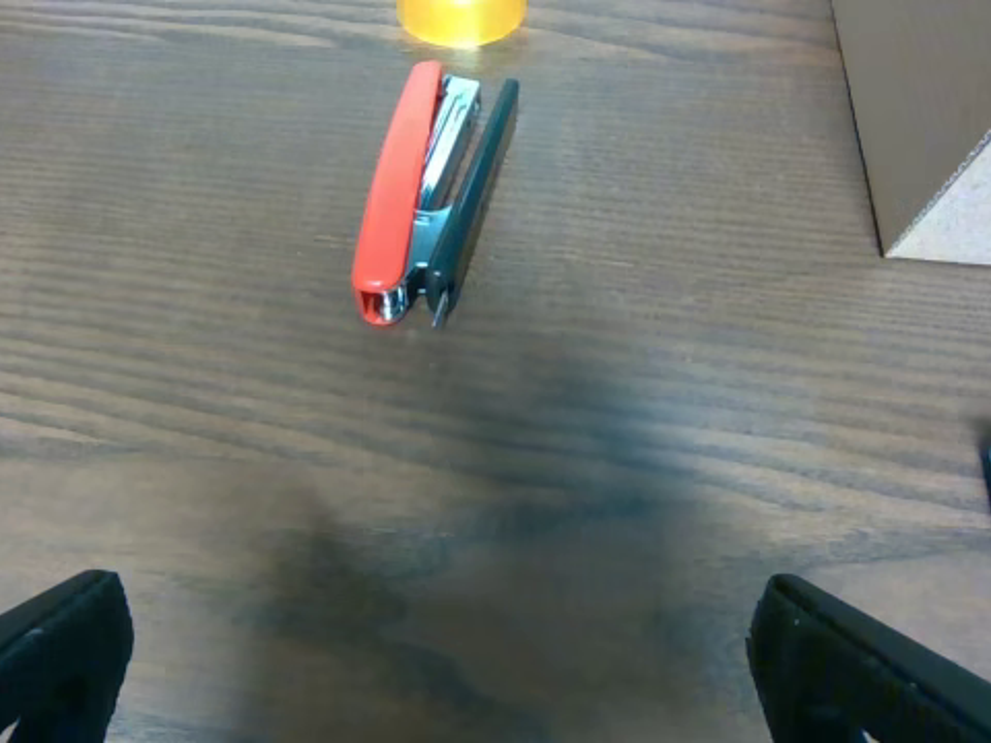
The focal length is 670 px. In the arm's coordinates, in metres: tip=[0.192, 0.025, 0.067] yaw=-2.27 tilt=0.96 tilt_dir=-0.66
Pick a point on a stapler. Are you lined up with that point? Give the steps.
Stapler: pixel (418, 228)
Spot straight below the gripper: (445, 664)
Gap right in the image ~ -0.008 m
Gap up in the image ~ 0.120 m
Image right, in the arm's axes = (cos(yaw), sin(yaw)) = (cos(-2.27), sin(-2.27)) = (-0.644, -0.765)
Image up, in the arm's axes = (-sin(yaw), cos(yaw)) = (0.765, -0.644)
Move = gap right * image right + gap up * image up = -0.008 * (-0.644, -0.765) + 0.120 * (0.765, -0.644) = (0.097, -0.071) m
Goal = tip + move = (0.192, 0.025) + (0.097, -0.071) = (0.289, -0.046) m
Length of the move = sqrt(0.097**2 + (-0.071)**2) = 0.120 m
Lined up (within 0.02 m)? 0.120 >= 0.02, so no
